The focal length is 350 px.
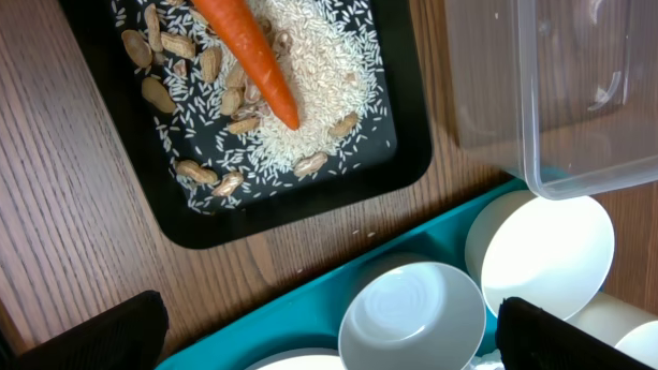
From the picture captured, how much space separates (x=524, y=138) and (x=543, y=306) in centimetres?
19.3

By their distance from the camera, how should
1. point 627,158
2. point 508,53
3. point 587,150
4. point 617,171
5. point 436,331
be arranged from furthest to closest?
point 436,331 → point 587,150 → point 627,158 → point 617,171 → point 508,53

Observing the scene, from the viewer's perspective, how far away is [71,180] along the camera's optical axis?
0.240 m

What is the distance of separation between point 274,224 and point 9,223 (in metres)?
0.182

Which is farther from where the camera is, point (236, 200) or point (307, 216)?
point (236, 200)

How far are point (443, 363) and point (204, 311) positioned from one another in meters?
0.204

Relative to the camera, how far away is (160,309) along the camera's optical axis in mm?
94

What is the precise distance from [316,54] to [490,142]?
0.132 metres

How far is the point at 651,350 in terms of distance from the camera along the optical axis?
262mm

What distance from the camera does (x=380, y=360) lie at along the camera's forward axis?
0.301 meters

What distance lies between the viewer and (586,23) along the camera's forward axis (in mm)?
278

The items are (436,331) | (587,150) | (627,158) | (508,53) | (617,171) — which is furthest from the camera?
(436,331)

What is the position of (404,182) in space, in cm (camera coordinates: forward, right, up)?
(24.8, 5.3, 0.1)

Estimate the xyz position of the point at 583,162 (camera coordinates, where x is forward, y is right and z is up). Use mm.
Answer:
(251, 186, 16)

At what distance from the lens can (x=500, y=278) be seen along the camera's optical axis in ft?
1.046

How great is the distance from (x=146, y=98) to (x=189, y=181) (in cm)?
6.2

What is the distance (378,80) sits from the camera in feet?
0.842

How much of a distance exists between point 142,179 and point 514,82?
218 mm

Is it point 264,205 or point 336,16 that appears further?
point 264,205

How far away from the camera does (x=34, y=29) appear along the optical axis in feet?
0.703

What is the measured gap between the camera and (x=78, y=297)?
0.262m

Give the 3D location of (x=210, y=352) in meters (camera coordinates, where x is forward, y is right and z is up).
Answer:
(0.291, -0.099, -0.141)

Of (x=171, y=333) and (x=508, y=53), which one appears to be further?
(x=171, y=333)
